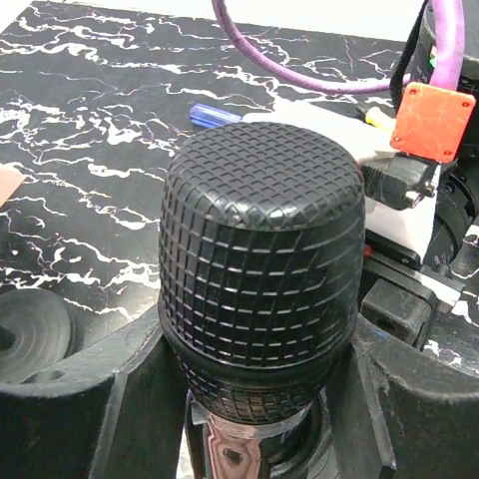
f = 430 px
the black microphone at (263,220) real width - 4.2 cm
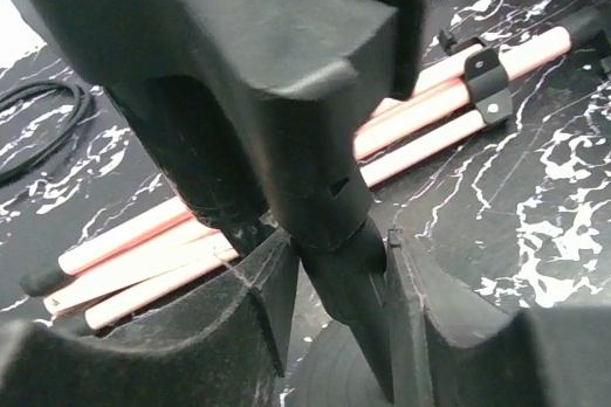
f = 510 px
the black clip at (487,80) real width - 2.8 cm
